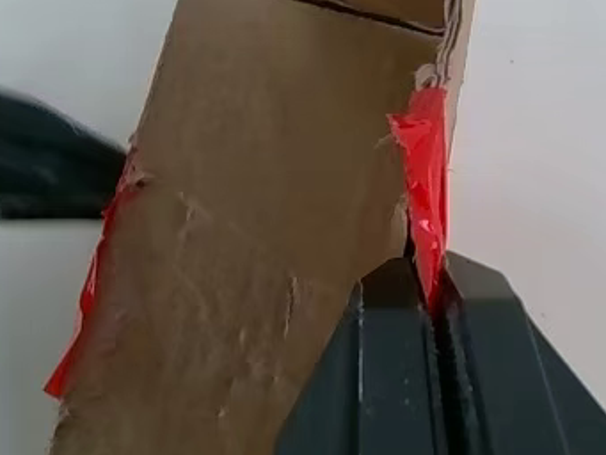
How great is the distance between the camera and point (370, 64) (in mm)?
138

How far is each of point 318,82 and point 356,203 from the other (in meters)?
0.027

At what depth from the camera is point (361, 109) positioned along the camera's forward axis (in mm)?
136

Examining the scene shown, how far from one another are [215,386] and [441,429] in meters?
0.069

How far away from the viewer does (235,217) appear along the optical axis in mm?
133

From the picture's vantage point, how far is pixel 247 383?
12.2 centimetres

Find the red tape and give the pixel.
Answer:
[423,175]

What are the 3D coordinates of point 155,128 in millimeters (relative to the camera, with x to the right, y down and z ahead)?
(-29, -20, 143)

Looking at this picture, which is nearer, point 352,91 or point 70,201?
point 352,91

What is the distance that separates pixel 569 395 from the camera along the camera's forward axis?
64mm

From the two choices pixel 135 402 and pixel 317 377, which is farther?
pixel 135 402

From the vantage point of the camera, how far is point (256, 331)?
0.410ft

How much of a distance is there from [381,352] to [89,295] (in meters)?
0.081

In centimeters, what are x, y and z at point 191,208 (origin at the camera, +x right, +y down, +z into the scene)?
(-2.1, -0.4, 13.6)

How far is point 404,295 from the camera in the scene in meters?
0.079

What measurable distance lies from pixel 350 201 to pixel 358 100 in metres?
0.021

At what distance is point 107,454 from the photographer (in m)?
0.124

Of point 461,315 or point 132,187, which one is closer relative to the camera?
point 461,315
